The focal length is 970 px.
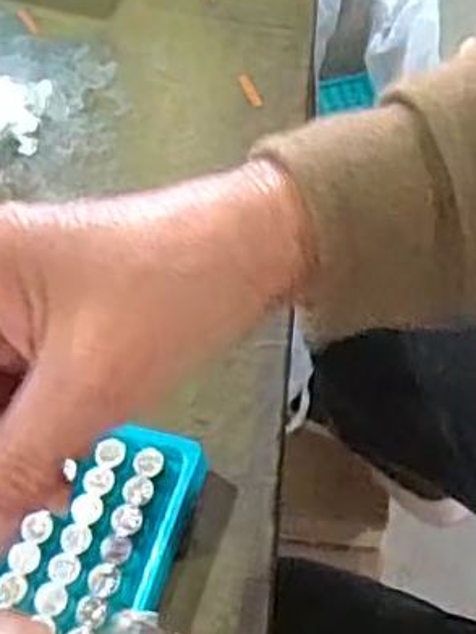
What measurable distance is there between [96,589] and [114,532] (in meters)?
0.021

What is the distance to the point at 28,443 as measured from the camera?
0.242 m

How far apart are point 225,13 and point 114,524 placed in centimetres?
29.3

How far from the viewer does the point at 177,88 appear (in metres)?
0.499

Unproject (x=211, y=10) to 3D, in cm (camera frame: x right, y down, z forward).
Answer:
(-1.4, -16.7, 52.4)

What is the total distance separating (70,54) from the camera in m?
0.509

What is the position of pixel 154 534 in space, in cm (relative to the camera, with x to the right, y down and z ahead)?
(-3.1, 8.0, 36.3)

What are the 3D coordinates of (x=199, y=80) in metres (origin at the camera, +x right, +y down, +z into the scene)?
(-0.020, -0.123, 0.501)

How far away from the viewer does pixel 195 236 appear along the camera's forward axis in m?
0.253

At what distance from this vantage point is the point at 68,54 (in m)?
0.509

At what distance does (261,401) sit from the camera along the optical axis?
40.7cm

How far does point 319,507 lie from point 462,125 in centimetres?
66.8

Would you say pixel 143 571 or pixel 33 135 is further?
pixel 33 135

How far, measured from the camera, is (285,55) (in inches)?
19.72

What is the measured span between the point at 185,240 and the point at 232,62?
0.905 feet

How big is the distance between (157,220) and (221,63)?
0.269 m

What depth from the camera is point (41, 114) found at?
1.610 feet

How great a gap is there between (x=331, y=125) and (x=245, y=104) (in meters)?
0.213

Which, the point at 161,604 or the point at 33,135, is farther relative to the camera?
the point at 33,135

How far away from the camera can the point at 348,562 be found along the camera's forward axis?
0.755m

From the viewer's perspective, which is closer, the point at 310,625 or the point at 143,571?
the point at 143,571
